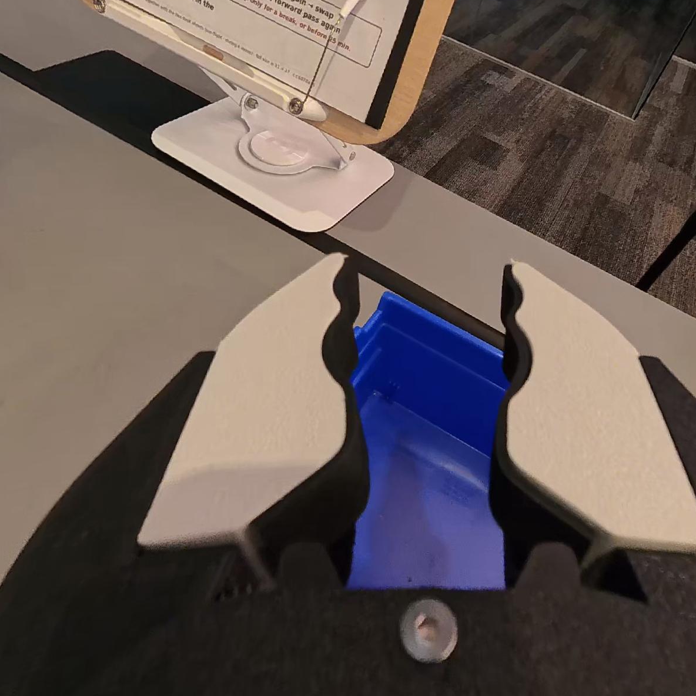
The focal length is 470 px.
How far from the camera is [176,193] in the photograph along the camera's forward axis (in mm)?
485

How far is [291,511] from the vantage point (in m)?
0.069

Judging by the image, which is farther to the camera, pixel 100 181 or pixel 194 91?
pixel 194 91

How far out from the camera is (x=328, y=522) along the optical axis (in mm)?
75

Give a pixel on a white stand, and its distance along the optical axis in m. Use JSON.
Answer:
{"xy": [327, 197], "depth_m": 0.498}

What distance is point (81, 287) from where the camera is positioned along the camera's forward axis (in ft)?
1.367

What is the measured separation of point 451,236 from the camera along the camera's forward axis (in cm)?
49.0

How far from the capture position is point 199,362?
0.095 metres

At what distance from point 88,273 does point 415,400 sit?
284 millimetres

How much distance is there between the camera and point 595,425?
7.2 cm

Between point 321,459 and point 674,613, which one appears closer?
point 674,613

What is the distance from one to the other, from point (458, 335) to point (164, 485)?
0.241m

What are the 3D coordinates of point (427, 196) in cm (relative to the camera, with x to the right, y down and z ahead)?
(9.6, -17.6, 52.4)

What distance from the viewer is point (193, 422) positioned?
8.3cm

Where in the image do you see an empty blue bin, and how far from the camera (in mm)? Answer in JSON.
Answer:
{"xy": [430, 470], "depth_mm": 347}

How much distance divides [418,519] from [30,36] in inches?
27.70

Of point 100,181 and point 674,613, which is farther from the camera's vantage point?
point 100,181

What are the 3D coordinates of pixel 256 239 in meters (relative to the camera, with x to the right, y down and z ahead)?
(-0.080, -0.105, 0.461)

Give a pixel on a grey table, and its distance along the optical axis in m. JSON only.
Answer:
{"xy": [20, 256], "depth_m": 0.428}

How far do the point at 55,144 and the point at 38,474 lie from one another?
1.114 feet
